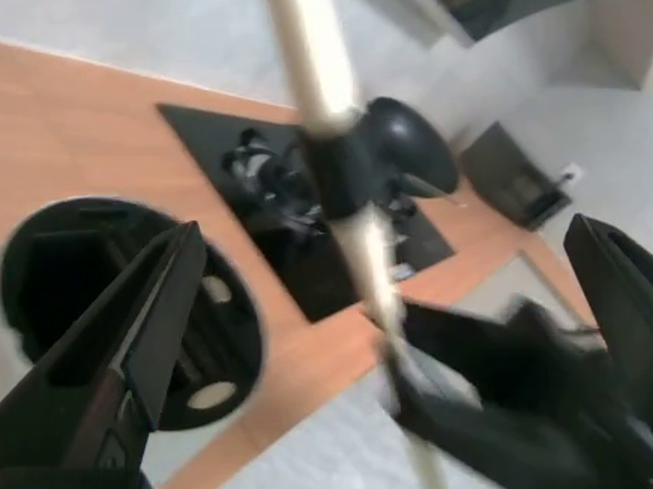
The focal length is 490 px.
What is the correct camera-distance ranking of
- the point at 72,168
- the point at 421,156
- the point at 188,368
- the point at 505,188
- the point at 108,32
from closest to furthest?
the point at 188,368, the point at 72,168, the point at 108,32, the point at 421,156, the point at 505,188

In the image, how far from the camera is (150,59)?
0.800m

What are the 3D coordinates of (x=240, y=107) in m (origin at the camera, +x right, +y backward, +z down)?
(-0.163, -0.956, -0.263)

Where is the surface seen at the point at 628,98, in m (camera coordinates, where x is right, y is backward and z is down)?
(1.076, -1.697, -0.523)

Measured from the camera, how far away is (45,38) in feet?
2.233

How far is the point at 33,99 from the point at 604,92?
1.806 meters

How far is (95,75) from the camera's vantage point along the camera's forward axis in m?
0.704

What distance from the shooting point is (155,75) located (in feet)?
2.686

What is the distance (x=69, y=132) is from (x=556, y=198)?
1.473 metres

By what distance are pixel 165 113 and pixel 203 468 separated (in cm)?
53.5

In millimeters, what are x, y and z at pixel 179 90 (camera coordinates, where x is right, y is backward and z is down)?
(-247, -845, -259)

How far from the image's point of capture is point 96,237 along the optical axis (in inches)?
9.84

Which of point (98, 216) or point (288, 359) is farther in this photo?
point (288, 359)

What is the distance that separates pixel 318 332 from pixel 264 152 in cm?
35.2

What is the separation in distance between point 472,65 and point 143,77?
94.3 centimetres

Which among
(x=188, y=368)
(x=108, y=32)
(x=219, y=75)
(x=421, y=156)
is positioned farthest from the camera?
(x=421, y=156)

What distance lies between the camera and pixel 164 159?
0.688m

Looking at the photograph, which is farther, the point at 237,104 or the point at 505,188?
the point at 505,188

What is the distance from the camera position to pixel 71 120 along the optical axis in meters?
0.605

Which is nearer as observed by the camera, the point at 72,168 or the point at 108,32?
the point at 72,168

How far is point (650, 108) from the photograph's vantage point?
1668mm

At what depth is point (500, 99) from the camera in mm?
1710

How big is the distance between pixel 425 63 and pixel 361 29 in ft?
1.088
